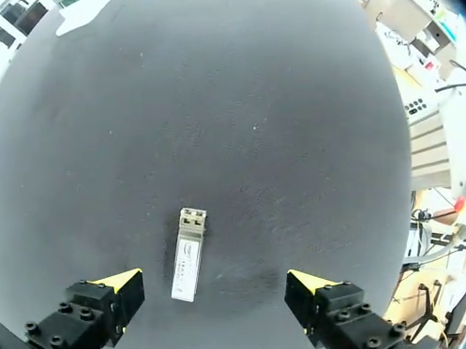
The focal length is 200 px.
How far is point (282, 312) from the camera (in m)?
0.110
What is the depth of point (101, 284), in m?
0.072
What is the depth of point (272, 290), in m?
0.111
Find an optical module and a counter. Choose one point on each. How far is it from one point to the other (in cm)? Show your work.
Optical module: at (188, 254), depth ≈ 10.7 cm
Counter: at (186, 113), depth ≈ 12.2 cm
Offset in the image plane ≈ 8.8 cm
Depth offset = 12.2 - 10.7 = 1.5 cm
Straight-line distance = √(offset in the image plane² + depth offset²) = √(8.8² + 1.5²) = 8.9 cm
